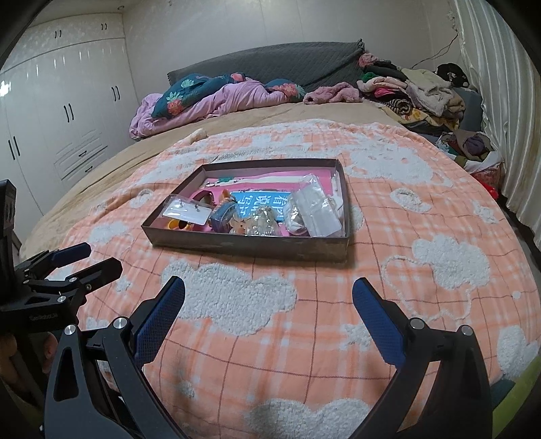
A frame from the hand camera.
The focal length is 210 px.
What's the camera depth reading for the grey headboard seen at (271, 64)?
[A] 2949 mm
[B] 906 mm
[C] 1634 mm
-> C
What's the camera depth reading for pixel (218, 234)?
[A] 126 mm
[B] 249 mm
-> B
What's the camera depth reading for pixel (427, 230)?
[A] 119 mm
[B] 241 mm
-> B
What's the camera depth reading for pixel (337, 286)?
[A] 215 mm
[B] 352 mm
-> A
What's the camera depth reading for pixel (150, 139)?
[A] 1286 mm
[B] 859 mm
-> A
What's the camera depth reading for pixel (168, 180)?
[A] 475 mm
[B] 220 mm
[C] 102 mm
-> A
